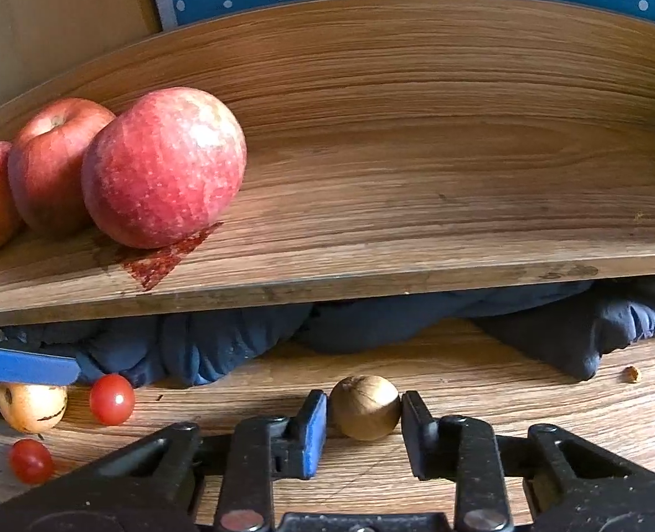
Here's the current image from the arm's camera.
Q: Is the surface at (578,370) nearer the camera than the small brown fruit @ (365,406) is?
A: no
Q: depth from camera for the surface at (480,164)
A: 6 inches
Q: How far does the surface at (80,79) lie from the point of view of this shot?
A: 7 inches
